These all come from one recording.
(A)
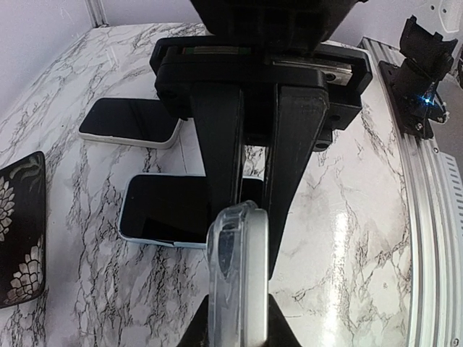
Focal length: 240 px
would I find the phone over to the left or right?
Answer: Left
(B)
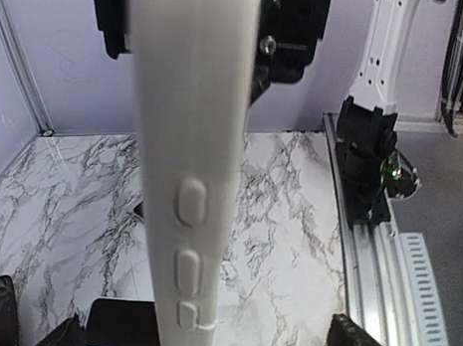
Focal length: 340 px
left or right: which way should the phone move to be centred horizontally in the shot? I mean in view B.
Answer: Right
